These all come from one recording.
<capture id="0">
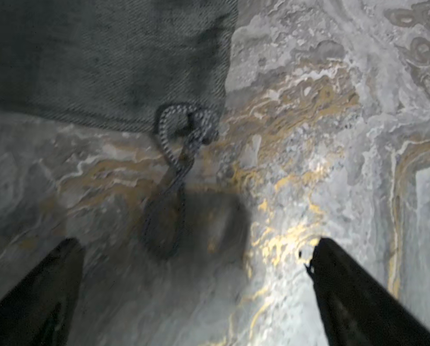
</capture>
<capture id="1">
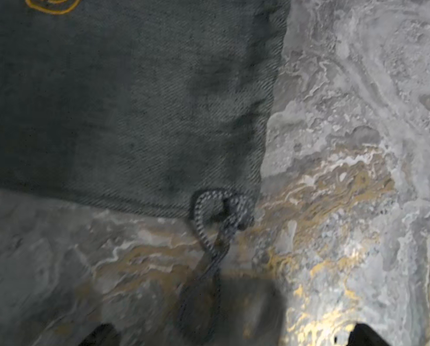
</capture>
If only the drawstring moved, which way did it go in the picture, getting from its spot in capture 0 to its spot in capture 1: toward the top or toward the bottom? Toward the bottom.
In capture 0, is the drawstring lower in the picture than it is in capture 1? No.
